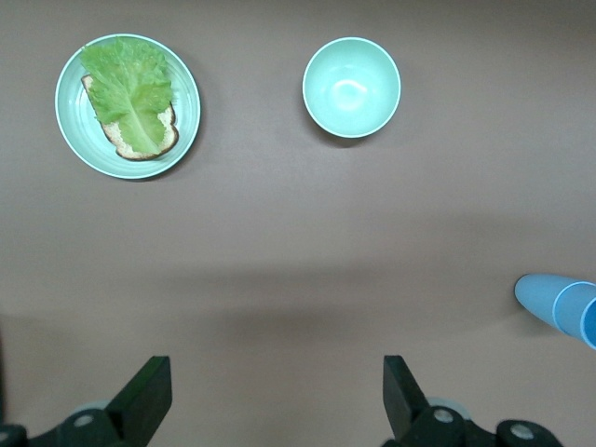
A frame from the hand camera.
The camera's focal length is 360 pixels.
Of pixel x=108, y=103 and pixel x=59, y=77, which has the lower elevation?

Pixel x=59, y=77.

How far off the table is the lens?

55.0 cm.

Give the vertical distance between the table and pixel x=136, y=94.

3.4 cm.

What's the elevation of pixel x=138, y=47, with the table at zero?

2.8 cm.

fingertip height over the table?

39.3 cm.

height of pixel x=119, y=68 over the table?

3.2 cm.

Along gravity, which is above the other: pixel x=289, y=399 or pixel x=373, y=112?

Pixel x=373, y=112.

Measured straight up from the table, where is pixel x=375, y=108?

2.2 cm.

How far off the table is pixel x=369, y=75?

2.0 cm.

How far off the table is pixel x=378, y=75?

2.7 cm.

